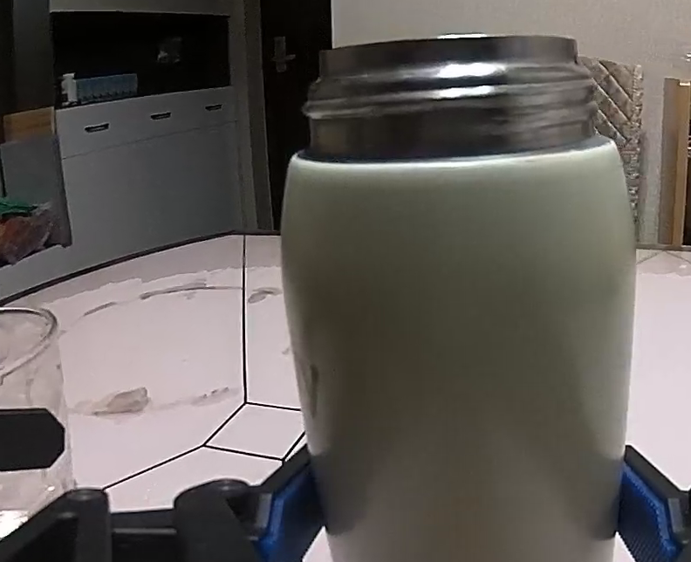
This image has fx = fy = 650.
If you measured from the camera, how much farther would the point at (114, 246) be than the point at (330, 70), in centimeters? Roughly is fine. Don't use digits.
Two hundred twenty-eight centimetres.

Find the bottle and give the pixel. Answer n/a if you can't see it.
(457, 326)

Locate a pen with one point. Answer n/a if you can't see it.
n/a

